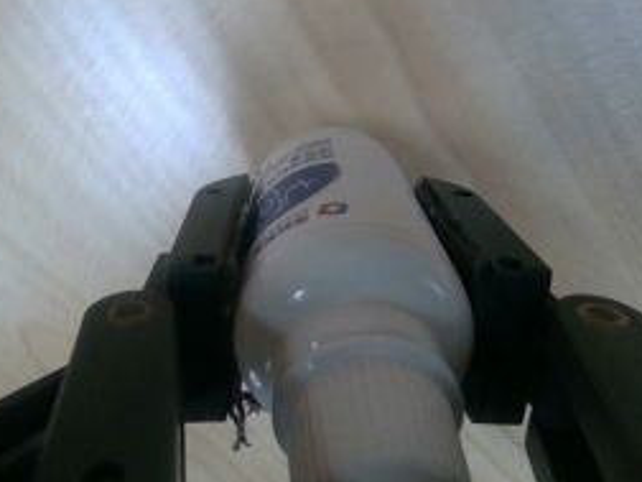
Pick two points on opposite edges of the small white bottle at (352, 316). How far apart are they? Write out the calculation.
Actual size: about 3.1 cm
Edge pixels: (237, 318), (472, 315)
Apparent size = sqrt((472 - 237)^2 + (318 - 315)^2) = 235 px
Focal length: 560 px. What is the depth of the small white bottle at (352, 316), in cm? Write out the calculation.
Distance from the camera = focal length * actual size / apparent size = 560 * 3.1 / 235 = 7.4 cm
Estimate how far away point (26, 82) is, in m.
0.12
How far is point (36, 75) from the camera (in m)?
0.12
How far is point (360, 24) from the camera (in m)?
0.11
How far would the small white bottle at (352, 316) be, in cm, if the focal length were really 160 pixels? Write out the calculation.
Distance from the camera = focal length * actual size / apparent size = 160 * 3.1 / 235 = 2.1 cm
